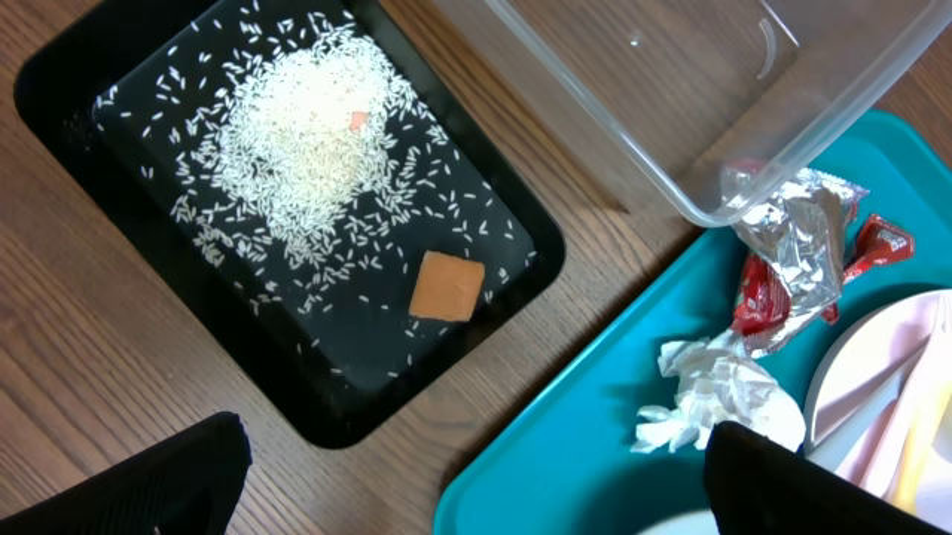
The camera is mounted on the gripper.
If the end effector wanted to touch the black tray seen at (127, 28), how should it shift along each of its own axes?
left by 198 mm, up by 75 mm, forward by 231 mm
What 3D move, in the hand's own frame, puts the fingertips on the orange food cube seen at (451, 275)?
left by 15 mm, down by 57 mm, forward by 183 mm
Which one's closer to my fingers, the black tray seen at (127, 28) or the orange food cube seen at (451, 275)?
orange food cube
